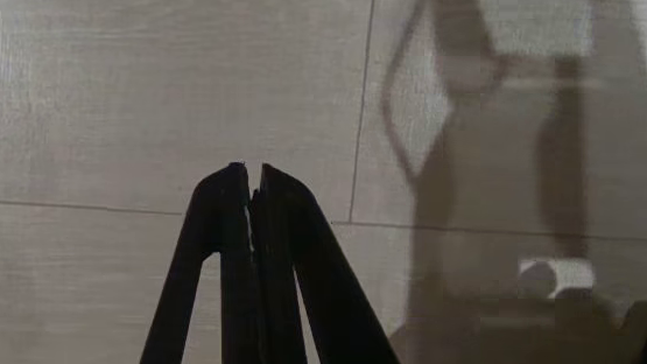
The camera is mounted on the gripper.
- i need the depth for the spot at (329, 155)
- 20.2 inches
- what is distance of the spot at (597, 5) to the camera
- 20.7 inches
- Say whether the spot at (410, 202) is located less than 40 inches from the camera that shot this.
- yep
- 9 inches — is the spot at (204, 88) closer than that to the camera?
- nope
